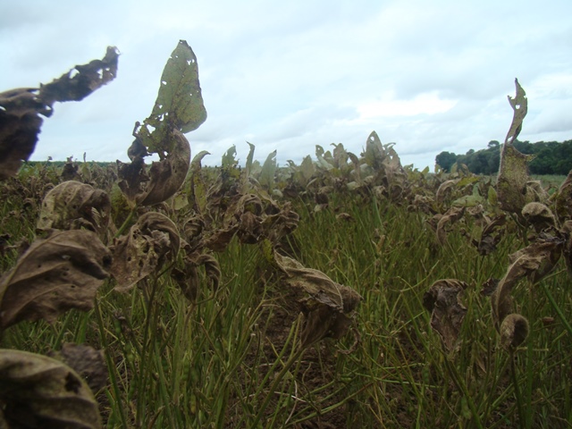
**Depth comparison between the withered leaf at column 515, row 161 and the dry brown leaf at column 517, row 270: which is farther?**
the withered leaf

**I'd like the real length of the withered leaf at column 515, row 161, please. Measure in centimetres. A rough figure will do.**
12 cm

